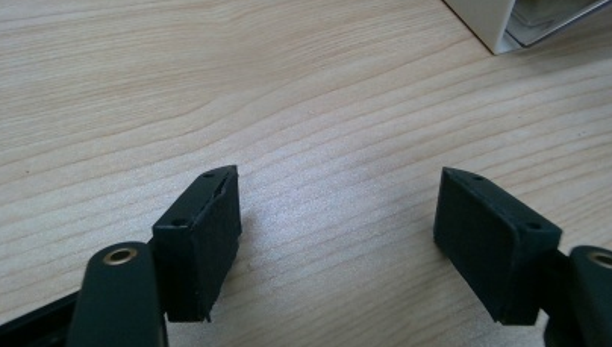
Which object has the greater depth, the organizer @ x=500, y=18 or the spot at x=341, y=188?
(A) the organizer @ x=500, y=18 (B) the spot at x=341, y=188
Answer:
A
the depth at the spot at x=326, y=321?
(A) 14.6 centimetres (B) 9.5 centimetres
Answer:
B
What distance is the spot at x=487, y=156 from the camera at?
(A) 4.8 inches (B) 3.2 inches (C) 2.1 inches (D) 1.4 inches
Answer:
A
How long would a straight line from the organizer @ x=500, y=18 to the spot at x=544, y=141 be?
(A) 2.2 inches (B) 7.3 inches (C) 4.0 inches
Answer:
A
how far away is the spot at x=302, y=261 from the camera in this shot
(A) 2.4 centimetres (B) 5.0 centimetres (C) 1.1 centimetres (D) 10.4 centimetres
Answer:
D
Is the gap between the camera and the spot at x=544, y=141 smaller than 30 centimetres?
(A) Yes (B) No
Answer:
A
